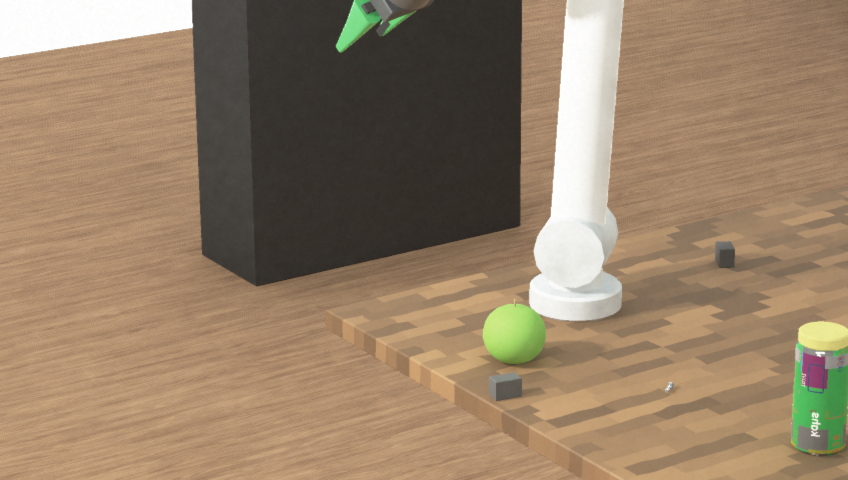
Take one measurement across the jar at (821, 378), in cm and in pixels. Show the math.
Actual size: about 15.6 cm
Edge pixels: (817, 455), (824, 322)
Apparent size = sqrt((824 - 817)^2 + (455 - 322)^2) = 133 px
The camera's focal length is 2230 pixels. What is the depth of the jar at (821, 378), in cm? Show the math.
Depth = focal length * actual size / apparent size = 2230 * 15.6 / 133 = 261.6 cm
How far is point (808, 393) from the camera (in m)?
2.585
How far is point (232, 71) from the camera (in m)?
5.129
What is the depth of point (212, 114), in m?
5.255
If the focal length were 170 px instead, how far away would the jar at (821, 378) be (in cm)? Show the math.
Depth = focal length * actual size / apparent size = 170 * 15.6 / 133 = 19.9 cm
